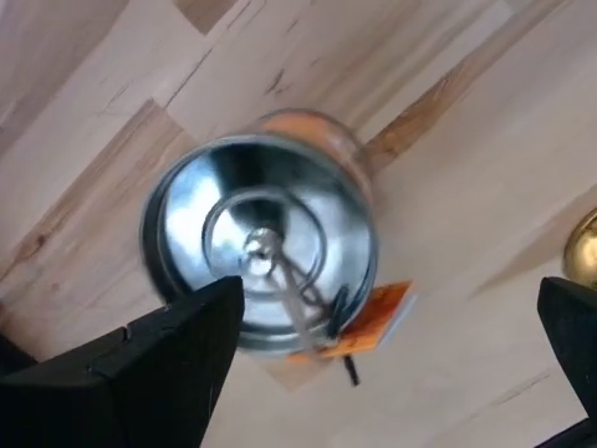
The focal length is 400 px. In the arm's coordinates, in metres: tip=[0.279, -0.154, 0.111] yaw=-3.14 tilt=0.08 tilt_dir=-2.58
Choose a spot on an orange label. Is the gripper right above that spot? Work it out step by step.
Orange label: pixel (377, 310)
Going straight down, the gripper lands at: (381, 270)
Error right in the picture: about 0.000 m
Error up in the picture: about -0.019 m
Picture right, in the arm's axes = (cos(yaw), sin(yaw)) = (cos(-3.14), sin(-3.14)) = (-1.000, -0.002)
Picture up, in the arm's axes = (-sin(yaw), cos(yaw)) = (0.002, -1.000)
Move = error right * picture right + error up * picture up = 0.000 * (-1.000, -0.002) + (-0.019) * (0.002, -1.000) = (0.000, 0.019) m
Goal = tip + move = (0.279, -0.154) + (0.000, 0.019) = (0.279, -0.135) m
Length of the move = sqrt(0.000^2 + 0.019^2) = 0.019 m
Lined up (within 0.02 m)? 0.019 < 0.02, so yes
